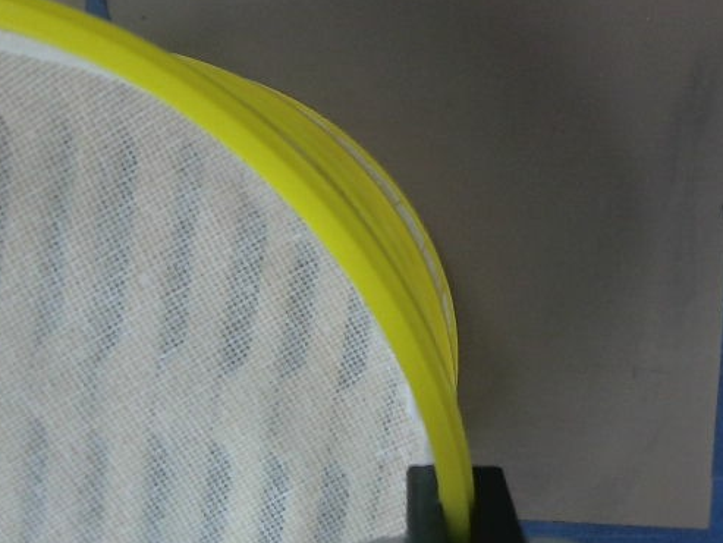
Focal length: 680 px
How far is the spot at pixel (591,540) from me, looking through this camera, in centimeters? About 29.5 centimeters
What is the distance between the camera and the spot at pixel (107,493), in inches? About 7.2 inches
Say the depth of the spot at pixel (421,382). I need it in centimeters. About 13.5 centimeters
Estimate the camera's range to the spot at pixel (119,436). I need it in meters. About 0.180 meters
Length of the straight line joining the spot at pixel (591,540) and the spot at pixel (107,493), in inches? About 8.3 inches
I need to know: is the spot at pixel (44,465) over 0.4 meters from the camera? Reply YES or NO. NO
